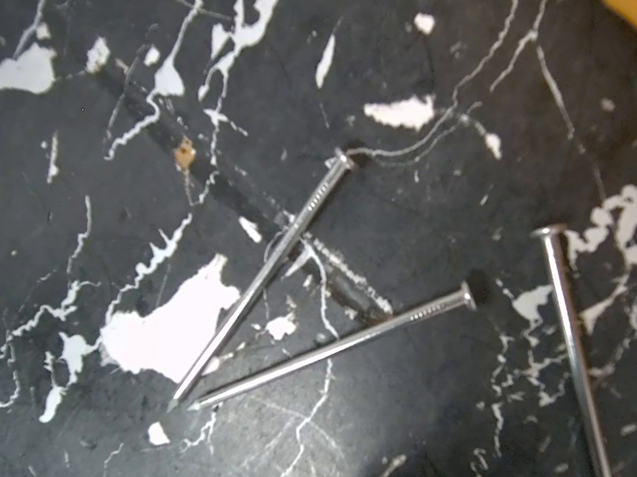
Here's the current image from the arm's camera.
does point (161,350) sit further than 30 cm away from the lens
nope
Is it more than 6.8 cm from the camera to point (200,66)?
yep
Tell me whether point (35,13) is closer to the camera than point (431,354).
nope
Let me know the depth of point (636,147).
about 8.5 cm
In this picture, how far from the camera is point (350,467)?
about 10.1 cm
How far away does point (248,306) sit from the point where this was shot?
about 10.8 cm
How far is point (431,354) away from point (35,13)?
about 12.9 cm
